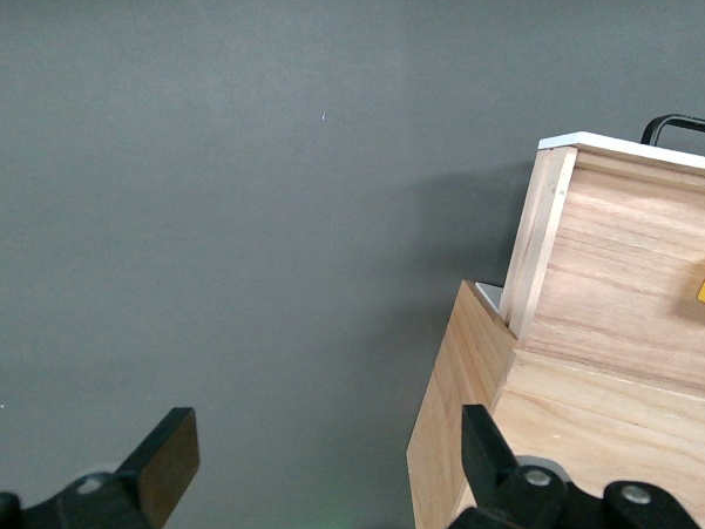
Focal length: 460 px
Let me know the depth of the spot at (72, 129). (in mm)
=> 527
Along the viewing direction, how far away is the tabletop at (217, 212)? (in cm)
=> 54.6
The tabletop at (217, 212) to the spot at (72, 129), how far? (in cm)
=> 18.9
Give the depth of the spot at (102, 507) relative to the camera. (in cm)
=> 9.7
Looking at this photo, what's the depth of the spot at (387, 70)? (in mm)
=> 499
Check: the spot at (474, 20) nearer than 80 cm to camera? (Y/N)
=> Y.
